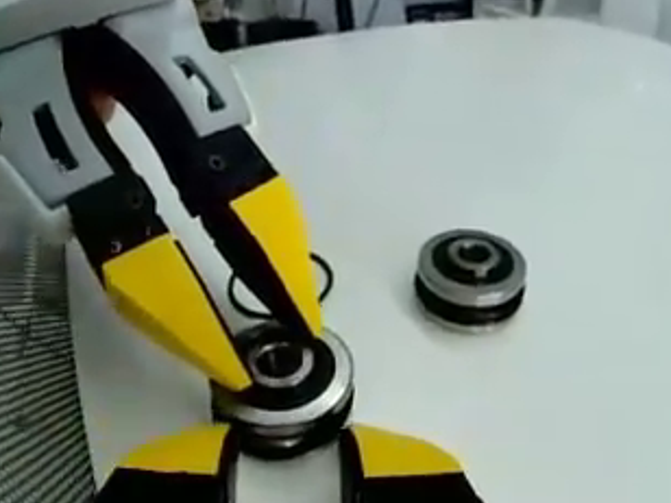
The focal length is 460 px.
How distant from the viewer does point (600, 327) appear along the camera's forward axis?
160 millimetres

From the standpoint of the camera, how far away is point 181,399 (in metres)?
0.14

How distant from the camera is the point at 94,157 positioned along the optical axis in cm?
11.3

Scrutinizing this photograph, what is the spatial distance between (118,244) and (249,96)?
13.50 inches

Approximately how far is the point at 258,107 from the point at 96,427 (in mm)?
319

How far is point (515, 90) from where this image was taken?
0.42m

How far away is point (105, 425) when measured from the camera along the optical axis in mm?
130

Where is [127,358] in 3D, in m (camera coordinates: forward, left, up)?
(0.155, 0.075, -0.041)

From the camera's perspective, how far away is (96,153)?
0.11 metres

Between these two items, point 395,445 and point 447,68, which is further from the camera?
point 447,68

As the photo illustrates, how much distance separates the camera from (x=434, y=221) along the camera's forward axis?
0.745 feet

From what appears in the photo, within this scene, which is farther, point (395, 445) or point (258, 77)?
point (258, 77)

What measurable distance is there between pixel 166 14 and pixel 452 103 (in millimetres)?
305

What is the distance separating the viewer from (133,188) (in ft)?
0.38

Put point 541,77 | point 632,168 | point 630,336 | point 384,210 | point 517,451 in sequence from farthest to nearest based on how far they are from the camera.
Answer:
1. point 541,77
2. point 632,168
3. point 384,210
4. point 630,336
5. point 517,451

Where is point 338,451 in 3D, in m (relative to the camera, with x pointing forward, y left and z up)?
(0.124, -0.002, -0.058)

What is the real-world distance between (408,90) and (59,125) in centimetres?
36.4

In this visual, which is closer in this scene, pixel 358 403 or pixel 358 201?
pixel 358 403

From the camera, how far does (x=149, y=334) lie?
11.8 cm

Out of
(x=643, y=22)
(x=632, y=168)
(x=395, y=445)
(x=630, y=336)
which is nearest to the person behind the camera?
(x=395, y=445)

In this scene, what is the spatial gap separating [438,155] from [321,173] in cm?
8.0

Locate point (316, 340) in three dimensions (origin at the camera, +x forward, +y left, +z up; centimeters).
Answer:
(13.8, 0.5, -2.7)
